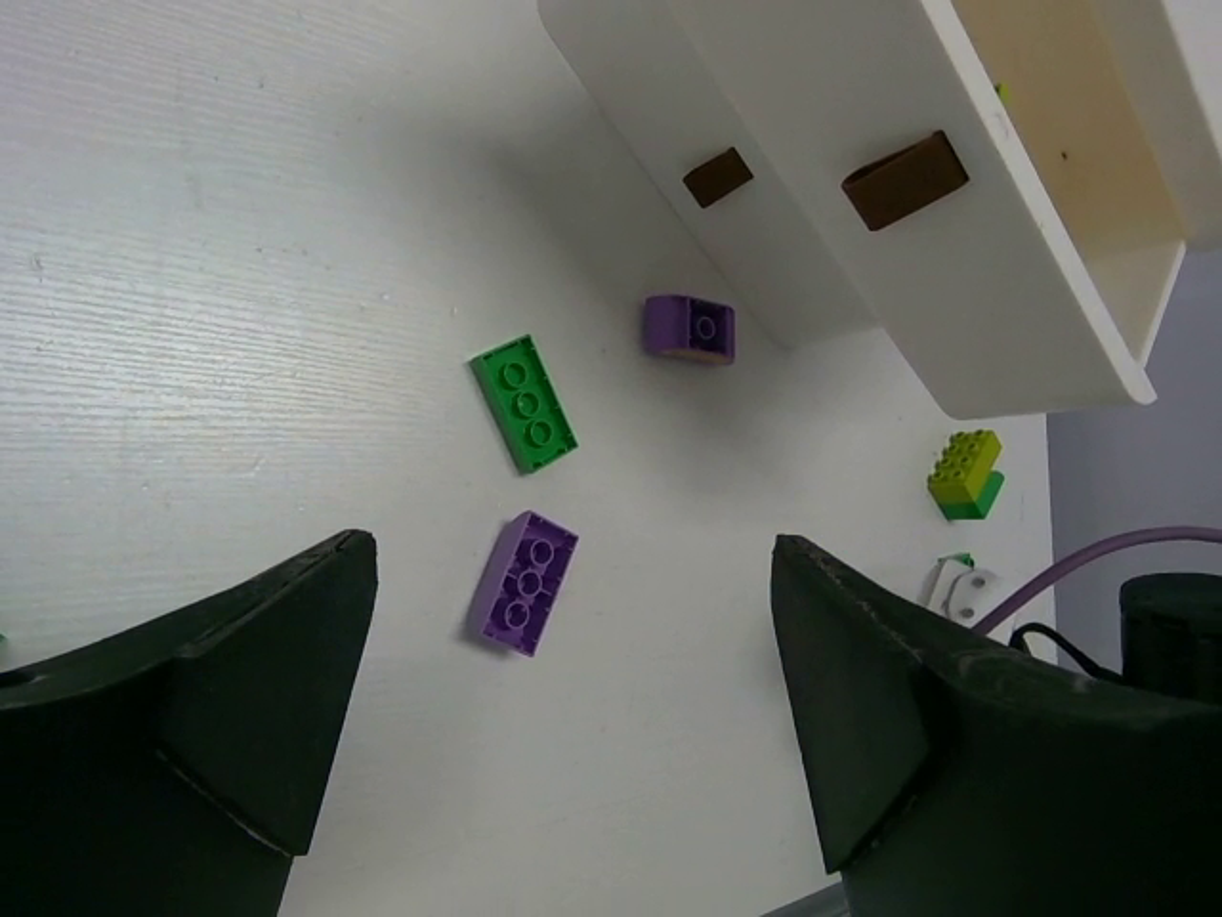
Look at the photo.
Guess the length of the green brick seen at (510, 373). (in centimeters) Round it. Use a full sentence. From one end to the other, the green brick seen at (510, 373) is roughly 6 cm.
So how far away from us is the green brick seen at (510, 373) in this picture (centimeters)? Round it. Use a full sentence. Along the camera's viewing axis, the green brick seen at (510, 373) is 38 cm out.
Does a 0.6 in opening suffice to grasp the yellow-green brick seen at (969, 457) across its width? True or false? False
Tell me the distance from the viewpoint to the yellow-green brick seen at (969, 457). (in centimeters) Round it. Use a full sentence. In camera coordinates, the yellow-green brick seen at (969, 457) has a depth of 58 cm.
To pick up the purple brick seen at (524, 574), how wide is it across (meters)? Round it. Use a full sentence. The width across the purple brick seen at (524, 574) works out to 0.04 m.
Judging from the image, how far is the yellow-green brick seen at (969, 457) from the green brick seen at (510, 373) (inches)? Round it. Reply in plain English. Straight-line distance, the yellow-green brick seen at (969, 457) to the green brick seen at (510, 373): 16 in.
